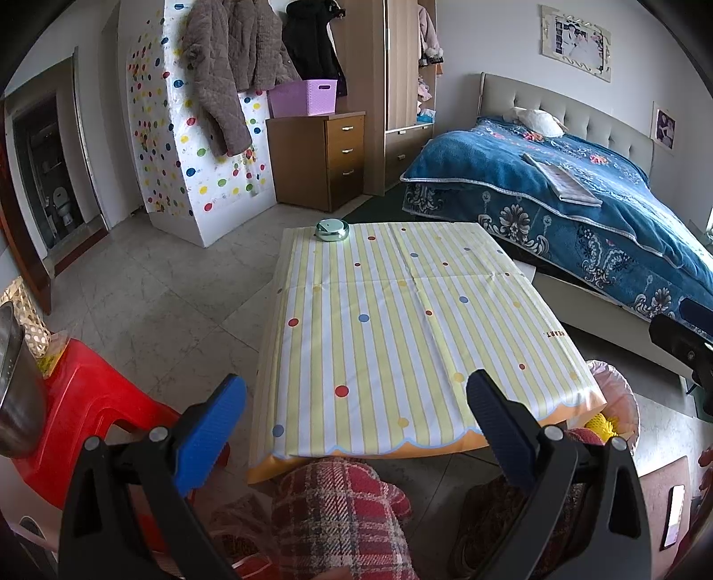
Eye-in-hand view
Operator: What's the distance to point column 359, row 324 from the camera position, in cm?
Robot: around 37.0cm
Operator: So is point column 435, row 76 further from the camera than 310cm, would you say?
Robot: no
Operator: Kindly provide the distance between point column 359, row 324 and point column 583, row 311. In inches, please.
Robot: around 31.5in
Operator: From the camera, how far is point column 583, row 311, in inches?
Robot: around 26.4in
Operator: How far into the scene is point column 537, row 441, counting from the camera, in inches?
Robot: around 2.4in
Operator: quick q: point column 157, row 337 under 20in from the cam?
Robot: no
